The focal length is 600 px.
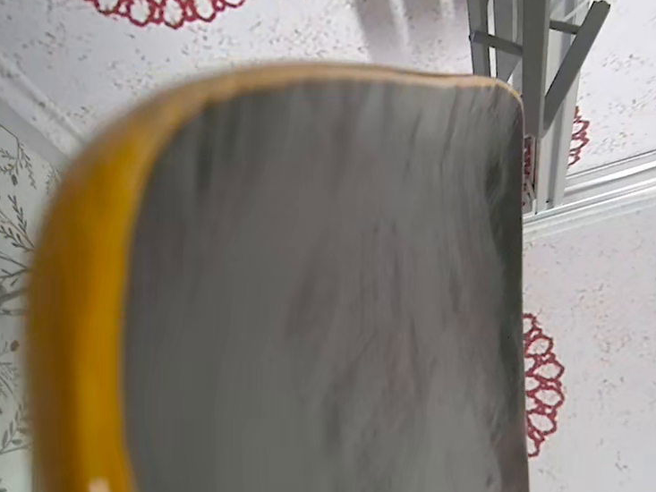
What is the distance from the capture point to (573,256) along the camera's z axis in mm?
726

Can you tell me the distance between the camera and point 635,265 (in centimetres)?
69.9

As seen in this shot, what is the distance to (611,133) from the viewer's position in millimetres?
666

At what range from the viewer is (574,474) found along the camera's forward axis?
0.630 m

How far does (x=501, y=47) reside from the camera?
37.0 centimetres

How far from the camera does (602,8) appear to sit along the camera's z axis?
18.05 inches

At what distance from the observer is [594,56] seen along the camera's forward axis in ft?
1.845

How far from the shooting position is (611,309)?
2.258ft

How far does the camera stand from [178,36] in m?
0.479

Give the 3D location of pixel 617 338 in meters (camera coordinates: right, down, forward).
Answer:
(0.319, 0.100, 0.673)
